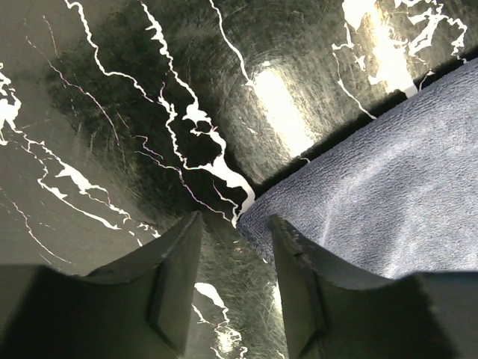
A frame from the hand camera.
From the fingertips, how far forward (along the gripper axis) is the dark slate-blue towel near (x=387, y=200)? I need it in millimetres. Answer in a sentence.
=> To be level with the dark slate-blue towel, the gripper must still advance 20 millimeters.
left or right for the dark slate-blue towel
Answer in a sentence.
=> Compared with the jaws, the dark slate-blue towel is off to the right.
